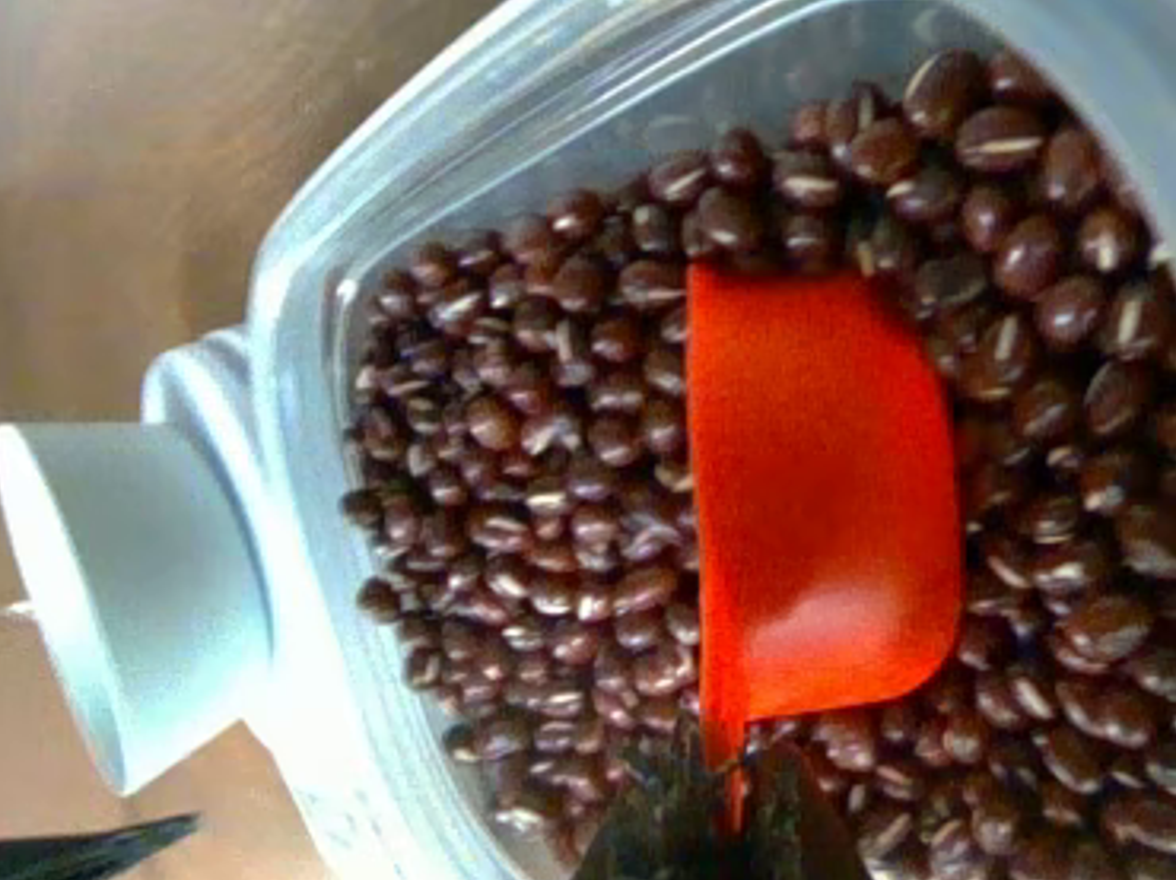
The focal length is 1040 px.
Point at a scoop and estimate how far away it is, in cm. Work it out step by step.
Position in the image: (818, 411)
Edges: (699, 516), (956, 505)
Span in pixels = sqrt((956 - 699)^2 + (516 - 505)^2) = 257 px
Real span: about 2.6 cm
Depth = focal length * real span / span in pixels = 1040 * 2.6 / 257 = 10.5 cm
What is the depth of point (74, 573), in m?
0.28
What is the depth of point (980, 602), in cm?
10.9
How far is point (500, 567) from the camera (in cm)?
14.8
